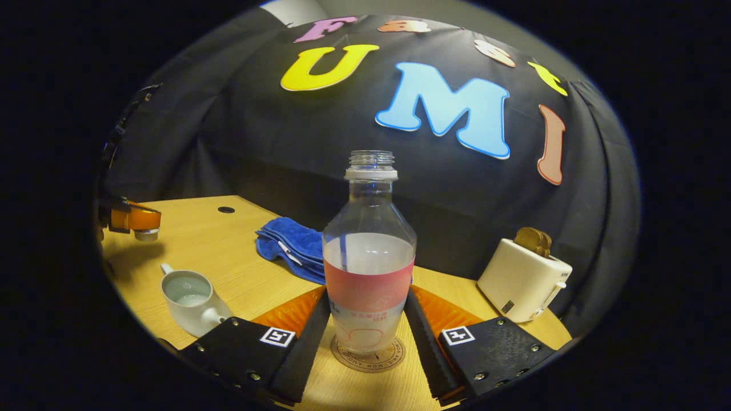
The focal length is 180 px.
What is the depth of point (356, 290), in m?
0.090
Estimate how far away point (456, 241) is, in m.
0.419
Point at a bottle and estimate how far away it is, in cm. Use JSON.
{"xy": [369, 236], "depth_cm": 9.1}
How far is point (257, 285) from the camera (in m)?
0.215
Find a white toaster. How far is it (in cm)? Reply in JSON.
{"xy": [506, 287], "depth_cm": 26.6}
